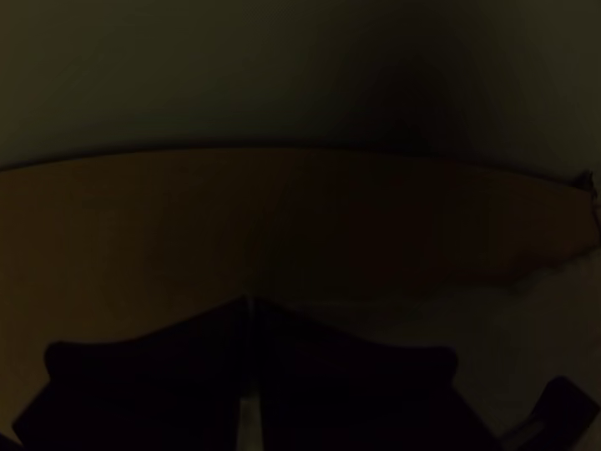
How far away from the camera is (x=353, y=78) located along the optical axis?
142mm

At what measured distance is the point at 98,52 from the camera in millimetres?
95

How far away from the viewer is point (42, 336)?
90 millimetres

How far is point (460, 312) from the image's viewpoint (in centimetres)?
11.7

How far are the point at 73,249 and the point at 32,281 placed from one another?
33mm

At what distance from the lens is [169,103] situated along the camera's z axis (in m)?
0.137

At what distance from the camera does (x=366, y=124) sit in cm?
17.4

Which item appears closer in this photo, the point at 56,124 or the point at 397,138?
the point at 56,124

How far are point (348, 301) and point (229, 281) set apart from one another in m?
0.049

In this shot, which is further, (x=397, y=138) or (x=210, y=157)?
(x=397, y=138)

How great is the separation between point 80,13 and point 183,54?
0.187 feet

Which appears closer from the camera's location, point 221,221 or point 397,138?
point 221,221

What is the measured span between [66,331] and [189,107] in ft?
0.444

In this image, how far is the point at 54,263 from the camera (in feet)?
0.351

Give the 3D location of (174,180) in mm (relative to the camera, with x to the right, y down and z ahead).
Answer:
(-64, -23, 137)

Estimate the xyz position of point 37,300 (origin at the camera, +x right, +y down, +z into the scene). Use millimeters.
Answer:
(-131, 39, 97)

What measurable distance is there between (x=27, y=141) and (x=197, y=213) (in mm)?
147

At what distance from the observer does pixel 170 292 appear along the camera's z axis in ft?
0.372

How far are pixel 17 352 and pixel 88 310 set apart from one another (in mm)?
56

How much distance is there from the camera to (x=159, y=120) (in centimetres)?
14.6

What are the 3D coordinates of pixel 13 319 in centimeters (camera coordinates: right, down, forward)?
(-14.7, 5.1, 8.8)
